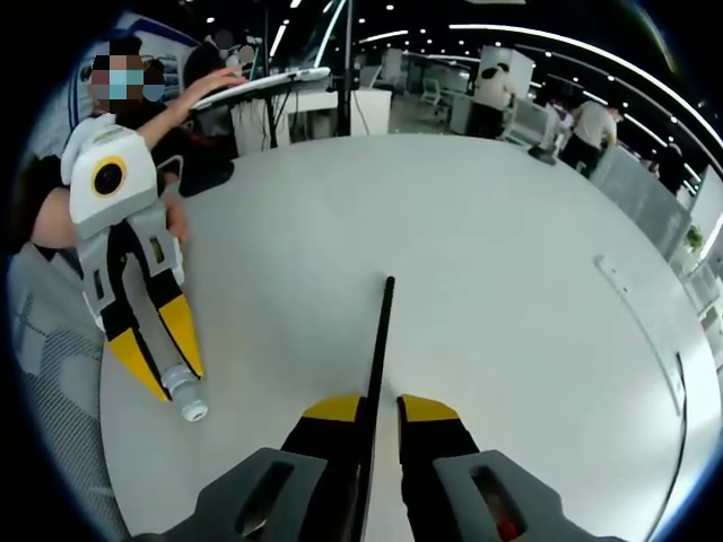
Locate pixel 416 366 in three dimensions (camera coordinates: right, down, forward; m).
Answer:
(0.027, 0.052, 0.137)

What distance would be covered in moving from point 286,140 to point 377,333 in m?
1.660

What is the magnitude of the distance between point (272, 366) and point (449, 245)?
17.6 cm

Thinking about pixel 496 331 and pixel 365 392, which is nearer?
pixel 365 392

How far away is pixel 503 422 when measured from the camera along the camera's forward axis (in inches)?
4.36

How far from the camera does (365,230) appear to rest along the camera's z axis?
0.217m

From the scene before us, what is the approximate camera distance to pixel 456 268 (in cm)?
19.2

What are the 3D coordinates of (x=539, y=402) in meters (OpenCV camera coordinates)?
(0.113, 0.082, 0.116)

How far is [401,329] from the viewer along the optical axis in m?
0.153

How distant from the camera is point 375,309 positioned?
0.162 m

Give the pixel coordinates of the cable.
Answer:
[383, 340]

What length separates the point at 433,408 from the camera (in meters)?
0.087

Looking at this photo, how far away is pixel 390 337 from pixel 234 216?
21.3 centimetres

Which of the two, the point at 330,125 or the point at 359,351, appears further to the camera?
the point at 330,125

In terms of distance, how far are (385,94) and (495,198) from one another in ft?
5.409

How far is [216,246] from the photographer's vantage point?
19.8cm

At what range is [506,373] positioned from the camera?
13.3 cm

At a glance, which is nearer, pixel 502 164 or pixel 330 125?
pixel 502 164
